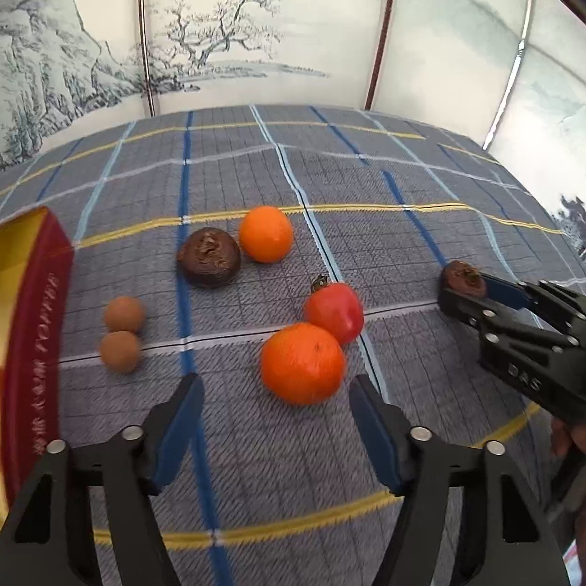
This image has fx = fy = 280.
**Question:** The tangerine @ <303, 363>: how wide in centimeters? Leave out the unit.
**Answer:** 4.0

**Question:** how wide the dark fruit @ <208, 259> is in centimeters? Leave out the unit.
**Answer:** 3.9

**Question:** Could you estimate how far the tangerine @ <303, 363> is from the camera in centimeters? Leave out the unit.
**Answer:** 11.9

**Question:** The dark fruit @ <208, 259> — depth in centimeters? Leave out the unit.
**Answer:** 16.3

